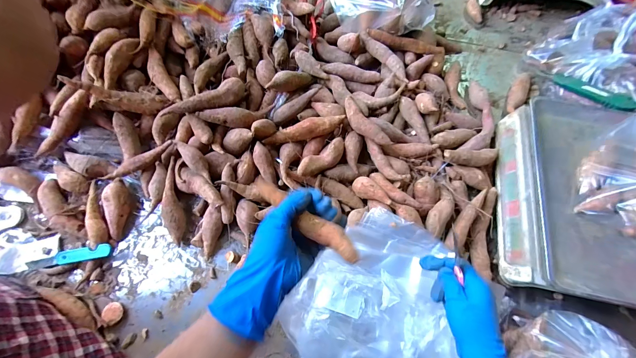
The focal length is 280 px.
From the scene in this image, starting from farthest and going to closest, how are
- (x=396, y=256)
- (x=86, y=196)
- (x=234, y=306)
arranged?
(x=86, y=196) > (x=396, y=256) > (x=234, y=306)

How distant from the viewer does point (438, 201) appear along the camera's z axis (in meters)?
0.502

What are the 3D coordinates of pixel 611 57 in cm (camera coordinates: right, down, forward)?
(60.4, -24.9, 57.9)

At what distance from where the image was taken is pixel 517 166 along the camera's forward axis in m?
0.507

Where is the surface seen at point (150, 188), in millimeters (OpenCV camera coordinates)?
(-302, 17, 508)

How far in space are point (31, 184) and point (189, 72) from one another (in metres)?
0.344

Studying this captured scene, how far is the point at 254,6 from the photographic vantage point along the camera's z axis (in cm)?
61.2

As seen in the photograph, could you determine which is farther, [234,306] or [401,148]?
[401,148]

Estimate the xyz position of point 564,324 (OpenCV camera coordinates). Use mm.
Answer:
(333, 195, 380)

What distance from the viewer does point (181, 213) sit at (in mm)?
496

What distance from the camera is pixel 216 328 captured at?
277 millimetres

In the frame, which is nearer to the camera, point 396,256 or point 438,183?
point 396,256

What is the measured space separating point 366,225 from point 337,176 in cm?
10.6

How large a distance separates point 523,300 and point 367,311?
10.95 inches

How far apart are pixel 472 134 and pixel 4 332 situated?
0.749m

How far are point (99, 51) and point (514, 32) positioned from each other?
0.955 meters

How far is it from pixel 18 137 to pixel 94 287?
0.993 feet

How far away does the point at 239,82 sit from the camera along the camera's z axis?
54.4 cm

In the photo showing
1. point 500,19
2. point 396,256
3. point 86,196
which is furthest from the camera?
point 500,19

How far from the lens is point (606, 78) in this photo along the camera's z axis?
1.986 feet

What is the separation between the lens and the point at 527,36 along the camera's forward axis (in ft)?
2.393

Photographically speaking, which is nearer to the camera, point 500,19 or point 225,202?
point 225,202

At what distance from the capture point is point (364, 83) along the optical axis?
1.999 feet
